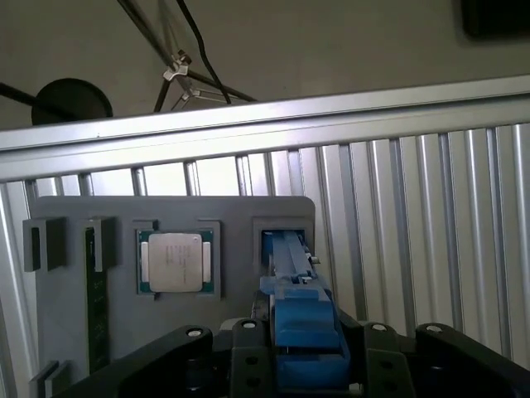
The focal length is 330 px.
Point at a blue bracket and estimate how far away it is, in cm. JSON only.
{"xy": [310, 342], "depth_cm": 10.7}
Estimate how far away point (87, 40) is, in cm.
103.1
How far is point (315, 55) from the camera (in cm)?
107.4
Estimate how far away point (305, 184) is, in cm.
26.1
